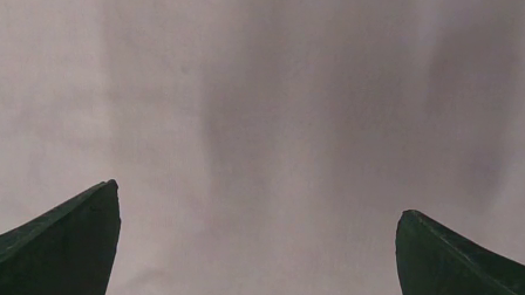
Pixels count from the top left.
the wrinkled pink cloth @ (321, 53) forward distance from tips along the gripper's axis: 6.1 centimeters
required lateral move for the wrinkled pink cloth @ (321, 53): right
